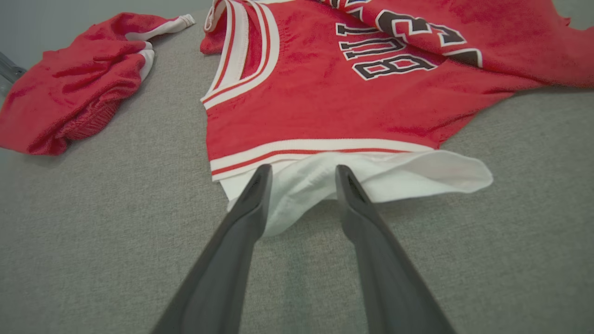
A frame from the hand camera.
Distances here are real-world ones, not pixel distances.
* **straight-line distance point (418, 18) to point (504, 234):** 19.1 cm.
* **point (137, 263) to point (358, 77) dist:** 23.0 cm.
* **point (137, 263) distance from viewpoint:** 15.5 cm.
